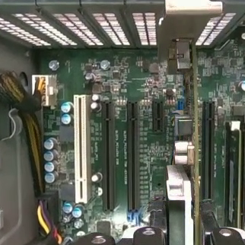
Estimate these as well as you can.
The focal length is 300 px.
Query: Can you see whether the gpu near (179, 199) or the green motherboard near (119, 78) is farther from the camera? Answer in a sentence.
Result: Of the two, the gpu near (179, 199) and the green motherboard near (119, 78), the farther is the green motherboard.
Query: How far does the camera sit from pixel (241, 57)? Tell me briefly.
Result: The camera sees pixel (241, 57) at a depth of 23.3 centimeters.
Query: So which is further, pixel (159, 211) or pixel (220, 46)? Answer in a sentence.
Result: Looking at pixel (159, 211) and pixel (220, 46), the one further back is pixel (220, 46).
